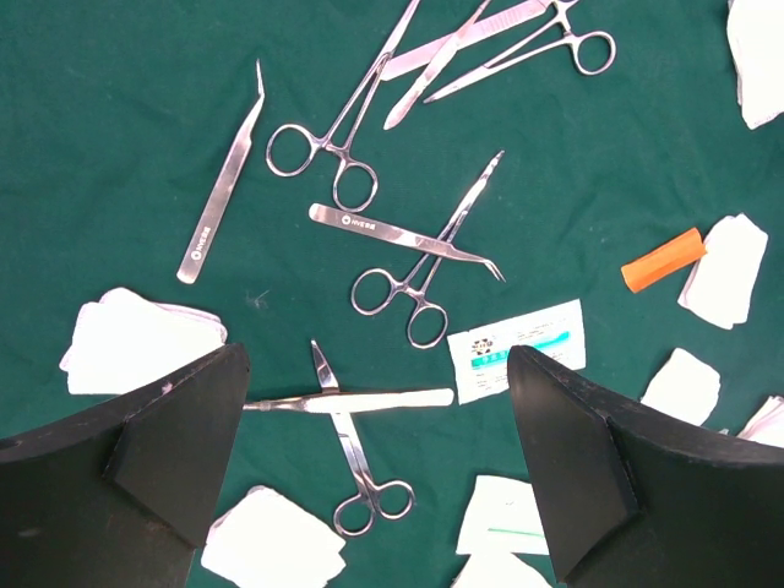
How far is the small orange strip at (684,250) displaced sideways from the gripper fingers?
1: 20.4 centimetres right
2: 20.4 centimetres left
1

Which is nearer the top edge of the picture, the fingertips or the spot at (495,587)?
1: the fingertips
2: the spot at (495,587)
1

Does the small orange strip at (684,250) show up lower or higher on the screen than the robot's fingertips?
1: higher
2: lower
1

